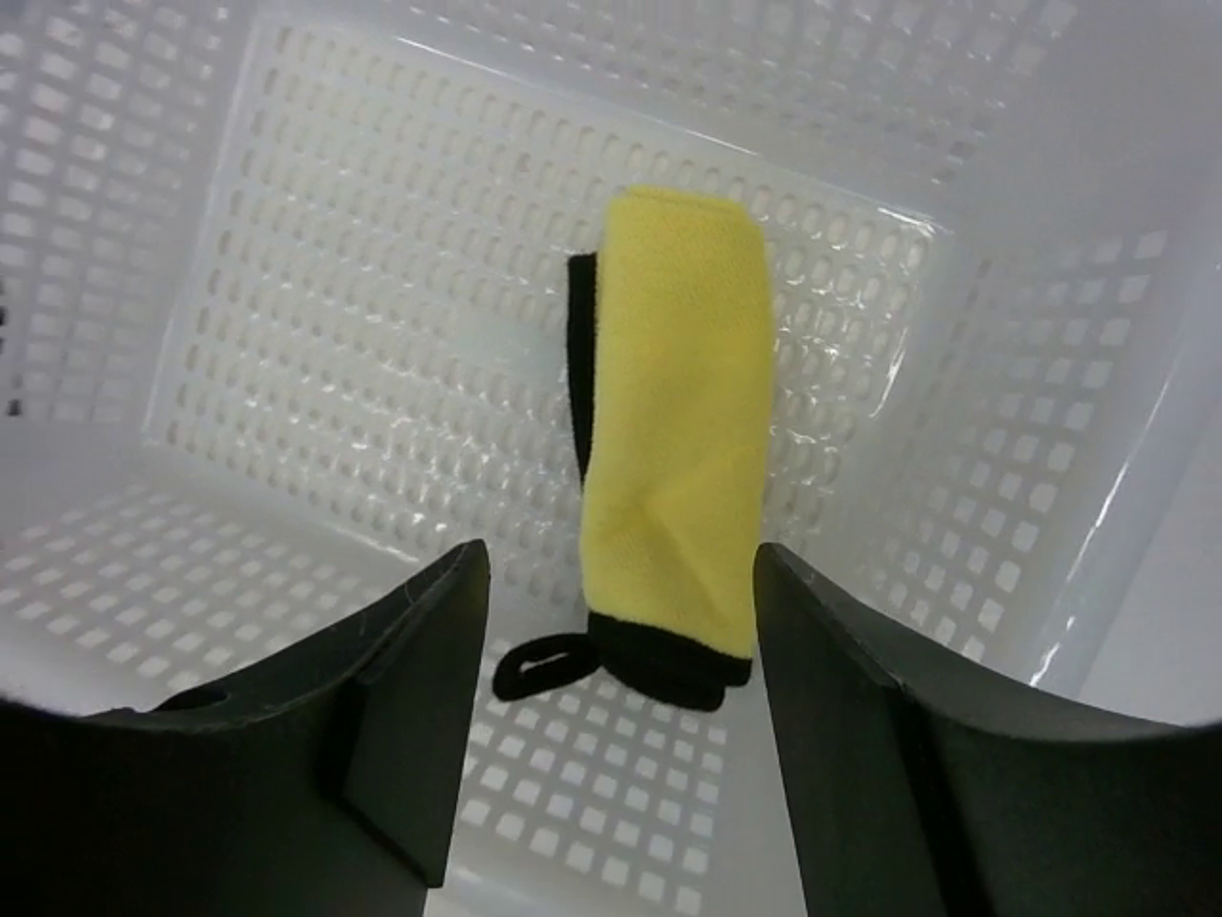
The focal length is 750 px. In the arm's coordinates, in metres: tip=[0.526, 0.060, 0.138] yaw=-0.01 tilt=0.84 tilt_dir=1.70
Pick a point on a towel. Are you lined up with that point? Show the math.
Towel: pixel (673, 304)
Spot straight below the gripper: (662, 516)
Gap right in the picture ≈ 0.004 m
Gap up in the picture ≈ 0.062 m
Picture right, in the arm's axes = (cos(yaw), sin(yaw)) = (cos(-0.01), sin(-0.01)) = (1.000, -0.010)
Picture up, in the arm's axes = (-sin(yaw), cos(yaw)) = (0.010, 1.000)
Move = gap right * picture right + gap up * picture up = 0.004 * (1.000, -0.010) + 0.062 * (0.010, 1.000) = (0.005, 0.062) m
Goal = tip + move = (0.526, 0.060) + (0.005, 0.062) = (0.531, 0.122) m
Distance to move = sqrt(0.005^2 + 0.062^2) = 0.062 m
Lined up (within 0.02 m)? 0.062 >= 0.02, so no
